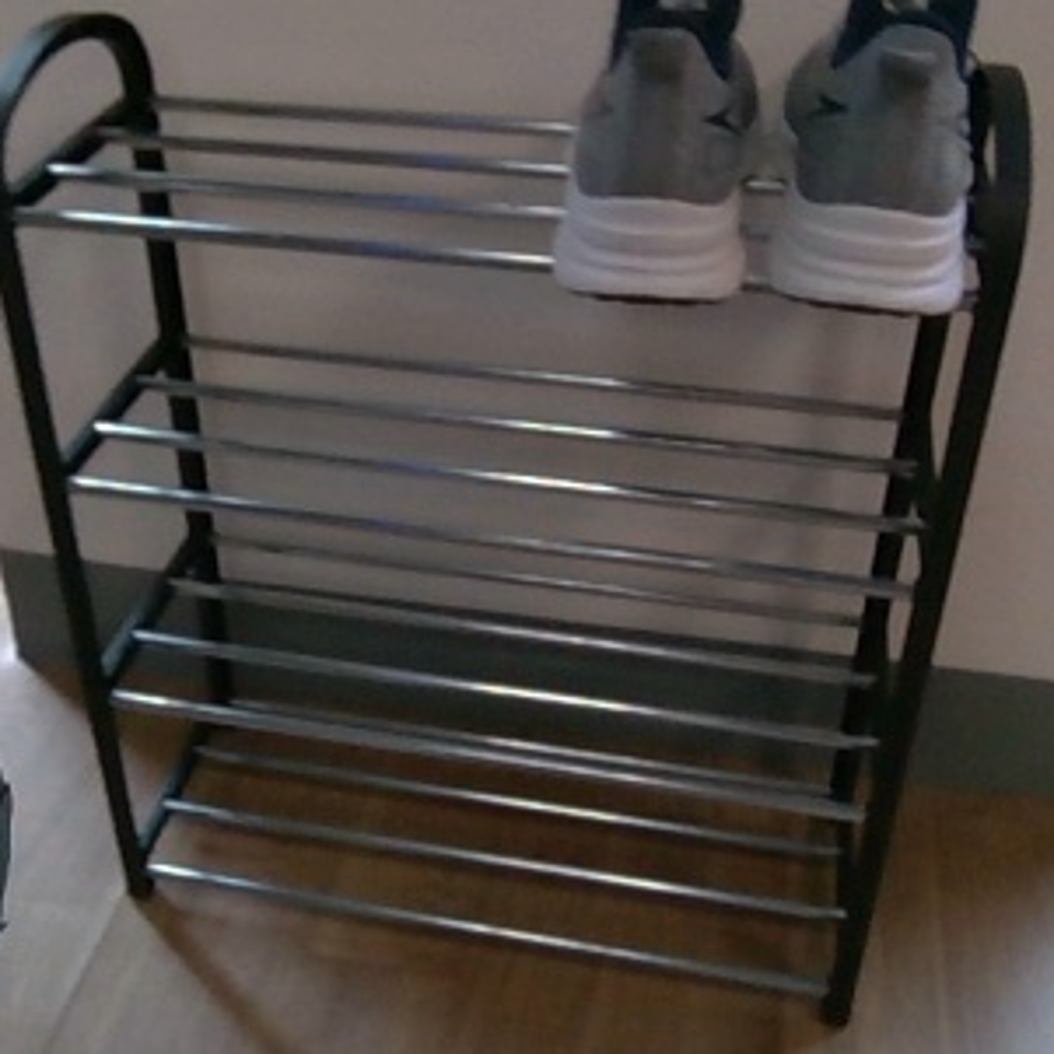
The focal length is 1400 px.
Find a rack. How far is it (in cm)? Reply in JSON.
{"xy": [516, 649], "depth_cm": 107.6}
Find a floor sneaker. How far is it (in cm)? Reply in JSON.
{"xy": [663, 138], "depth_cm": 58.2}
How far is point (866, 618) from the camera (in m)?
0.948
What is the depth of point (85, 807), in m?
1.020
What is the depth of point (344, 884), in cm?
95.4
